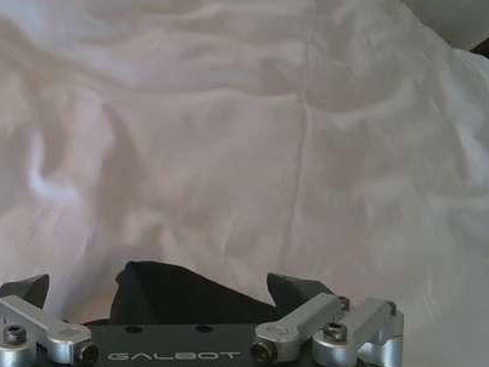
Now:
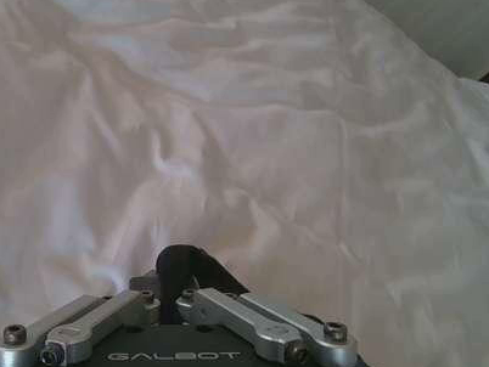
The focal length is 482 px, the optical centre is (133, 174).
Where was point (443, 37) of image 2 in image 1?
[441, 0]
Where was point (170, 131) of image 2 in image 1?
[66, 132]
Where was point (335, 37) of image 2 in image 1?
[313, 2]
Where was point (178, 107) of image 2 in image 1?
[86, 96]
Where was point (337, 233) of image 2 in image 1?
[282, 265]
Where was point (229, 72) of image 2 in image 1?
[168, 47]
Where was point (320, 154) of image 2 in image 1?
[273, 156]
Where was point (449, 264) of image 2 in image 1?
[421, 290]
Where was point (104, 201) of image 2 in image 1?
out of view
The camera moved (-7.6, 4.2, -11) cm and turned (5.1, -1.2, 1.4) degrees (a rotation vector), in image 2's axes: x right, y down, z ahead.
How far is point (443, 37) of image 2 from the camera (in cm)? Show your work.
In image 1: (441, 0)
Lens distortion: small
With the camera's turn undone = (441, 0) rotated by (-5.1, 1.2, -1.4) degrees = (443, 38)
Parallax in y = 38 - 37 = 1 px, too small to triangulate
Depth ~ 301.8 cm
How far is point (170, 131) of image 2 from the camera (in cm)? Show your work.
In image 1: (66, 132)
Lens distortion: small
With the camera's turn undone = (66, 132) rotated by (-5.1, 1.2, -1.4) degrees = (76, 177)
Parallax in x = 76 - 170 = -94 px
Pixels from centre = 76 - 133 = -57 px
Depth = (focal length * move right - pixels from centre * move ahead) / parallax = (482 * (-7.6) - (-57) * (-11)) / (-94) = (-3663.2 - 627) / (-94) = -4290.2 / (-94) = 45.6 cm
